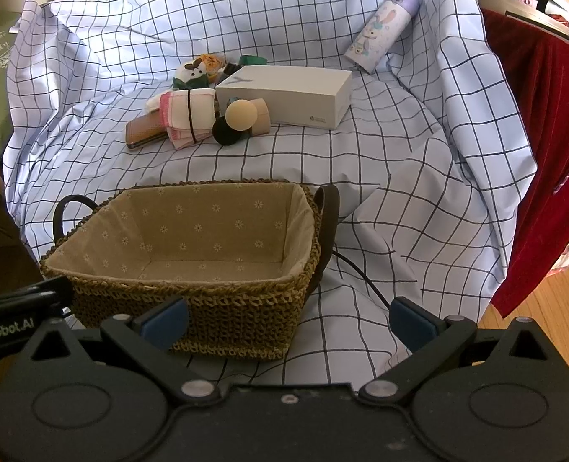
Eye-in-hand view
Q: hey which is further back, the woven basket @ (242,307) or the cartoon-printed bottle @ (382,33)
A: the cartoon-printed bottle
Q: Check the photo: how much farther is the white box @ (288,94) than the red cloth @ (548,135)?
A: 0.132 m
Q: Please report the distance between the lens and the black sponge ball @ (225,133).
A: 0.374 m
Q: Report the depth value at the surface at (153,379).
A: 0.059 m
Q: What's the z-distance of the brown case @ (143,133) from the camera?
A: 0.417 m
